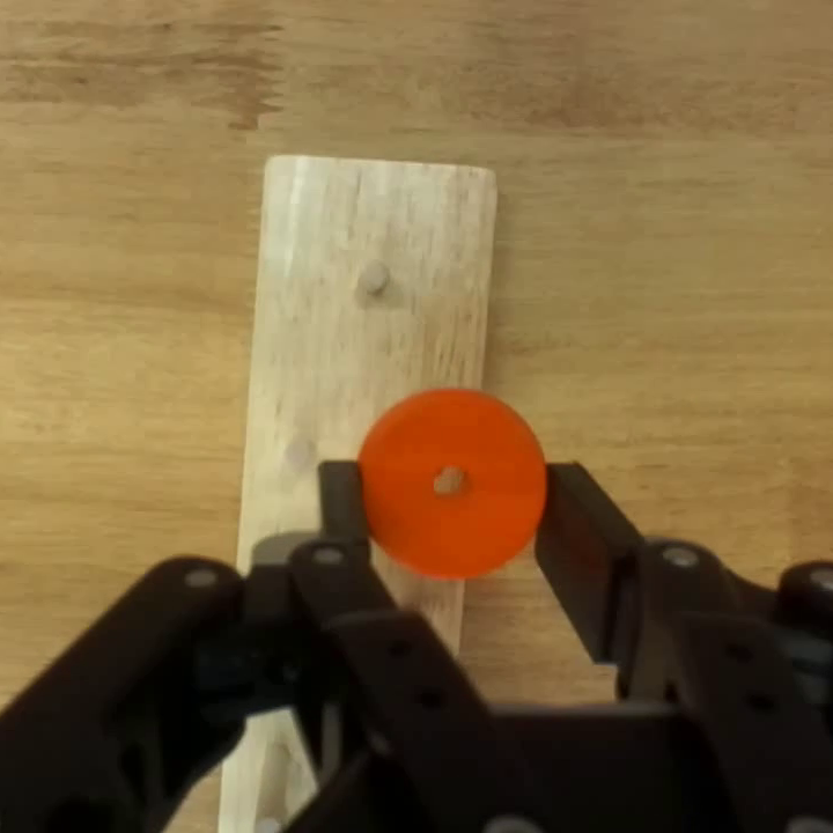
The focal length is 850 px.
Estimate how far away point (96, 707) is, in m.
0.093
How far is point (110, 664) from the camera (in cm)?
10.0
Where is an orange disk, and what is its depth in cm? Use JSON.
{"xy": [449, 455], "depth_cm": 16.0}
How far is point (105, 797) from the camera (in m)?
0.083
